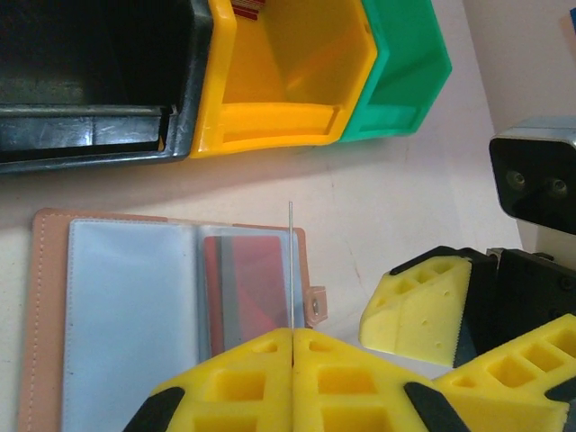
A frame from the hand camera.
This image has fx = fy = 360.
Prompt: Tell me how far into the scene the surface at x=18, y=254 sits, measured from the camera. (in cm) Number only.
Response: 14.7

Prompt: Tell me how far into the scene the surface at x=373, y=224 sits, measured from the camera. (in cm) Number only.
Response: 31.7

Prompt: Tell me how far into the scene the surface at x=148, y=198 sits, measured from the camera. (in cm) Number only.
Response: 18.9

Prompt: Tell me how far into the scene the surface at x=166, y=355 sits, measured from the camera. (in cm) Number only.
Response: 17.2

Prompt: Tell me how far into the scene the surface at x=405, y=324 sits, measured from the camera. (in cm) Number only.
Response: 16.5

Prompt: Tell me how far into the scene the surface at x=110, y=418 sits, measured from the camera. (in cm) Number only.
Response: 15.3

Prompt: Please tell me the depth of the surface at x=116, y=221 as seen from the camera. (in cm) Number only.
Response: 17.0

